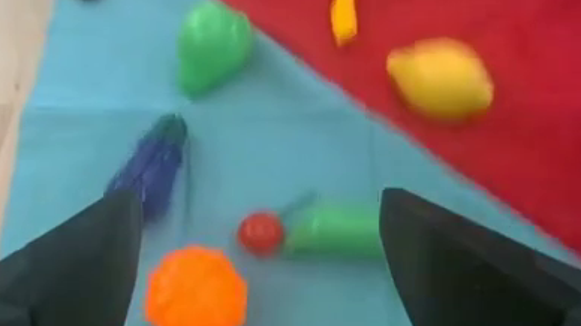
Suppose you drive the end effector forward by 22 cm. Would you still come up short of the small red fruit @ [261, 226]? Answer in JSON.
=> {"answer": false}
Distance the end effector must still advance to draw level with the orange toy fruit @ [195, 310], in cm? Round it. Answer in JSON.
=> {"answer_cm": 9}
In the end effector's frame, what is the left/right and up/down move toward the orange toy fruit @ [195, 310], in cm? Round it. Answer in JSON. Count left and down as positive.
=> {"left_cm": 2, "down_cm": 10}
